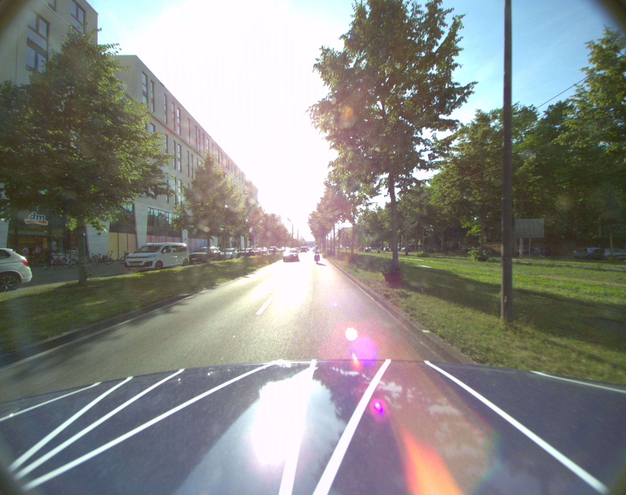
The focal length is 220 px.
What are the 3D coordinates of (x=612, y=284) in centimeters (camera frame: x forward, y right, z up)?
(839, 1139, -133)

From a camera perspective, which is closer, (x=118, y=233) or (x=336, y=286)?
(x=336, y=286)

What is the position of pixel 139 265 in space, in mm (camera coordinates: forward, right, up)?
(13944, -11058, -971)

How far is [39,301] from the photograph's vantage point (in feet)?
21.9

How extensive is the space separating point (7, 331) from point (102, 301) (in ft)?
9.50

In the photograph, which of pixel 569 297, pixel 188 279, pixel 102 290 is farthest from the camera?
pixel 188 279

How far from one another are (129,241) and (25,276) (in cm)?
2135

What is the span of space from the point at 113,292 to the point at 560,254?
53052mm

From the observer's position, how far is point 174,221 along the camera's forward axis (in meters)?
16.6

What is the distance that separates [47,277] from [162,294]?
1095 centimetres

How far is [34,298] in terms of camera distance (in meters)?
6.99

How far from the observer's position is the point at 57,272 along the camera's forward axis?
14969 mm

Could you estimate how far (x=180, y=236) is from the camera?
36080 millimetres

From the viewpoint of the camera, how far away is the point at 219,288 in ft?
32.4

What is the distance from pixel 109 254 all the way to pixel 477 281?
106ft

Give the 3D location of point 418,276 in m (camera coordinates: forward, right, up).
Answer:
(11.39, 5.39, -1.36)

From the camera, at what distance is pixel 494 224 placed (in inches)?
1675

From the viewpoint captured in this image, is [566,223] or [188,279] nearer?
[188,279]

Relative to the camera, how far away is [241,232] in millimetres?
27260

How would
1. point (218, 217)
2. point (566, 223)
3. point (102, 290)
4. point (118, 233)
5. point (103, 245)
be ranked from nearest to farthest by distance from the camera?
point (102, 290), point (218, 217), point (103, 245), point (118, 233), point (566, 223)

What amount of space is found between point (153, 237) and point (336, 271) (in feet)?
91.9

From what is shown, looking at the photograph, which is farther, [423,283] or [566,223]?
[566,223]

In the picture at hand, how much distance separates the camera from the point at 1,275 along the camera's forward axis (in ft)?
24.3
